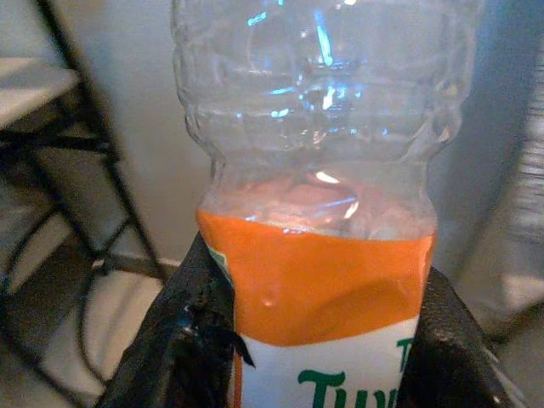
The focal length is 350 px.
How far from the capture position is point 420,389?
60 millimetres

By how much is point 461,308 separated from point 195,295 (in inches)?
1.99

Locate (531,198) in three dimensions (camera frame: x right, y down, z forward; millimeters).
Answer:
(261, -3, 347)

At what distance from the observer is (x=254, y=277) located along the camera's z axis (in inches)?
2.36

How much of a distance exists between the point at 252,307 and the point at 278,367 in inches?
0.42

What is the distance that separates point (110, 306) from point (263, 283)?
94.6 centimetres

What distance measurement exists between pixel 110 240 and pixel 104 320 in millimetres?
199

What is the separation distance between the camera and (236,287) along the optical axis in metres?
0.06

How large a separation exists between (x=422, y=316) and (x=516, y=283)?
1.453 ft

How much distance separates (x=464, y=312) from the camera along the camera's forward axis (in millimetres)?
65

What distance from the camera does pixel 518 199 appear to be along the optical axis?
1.173 ft

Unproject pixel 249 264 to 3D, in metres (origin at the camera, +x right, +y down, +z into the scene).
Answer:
(-0.004, 0.011, 0.061)

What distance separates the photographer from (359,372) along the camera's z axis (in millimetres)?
56

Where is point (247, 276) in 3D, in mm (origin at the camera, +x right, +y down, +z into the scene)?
(-4, 13, 60)

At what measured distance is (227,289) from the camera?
0.208 ft

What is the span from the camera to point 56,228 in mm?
856

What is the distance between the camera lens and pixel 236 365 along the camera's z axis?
60 mm

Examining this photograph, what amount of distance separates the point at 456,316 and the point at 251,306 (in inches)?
1.48
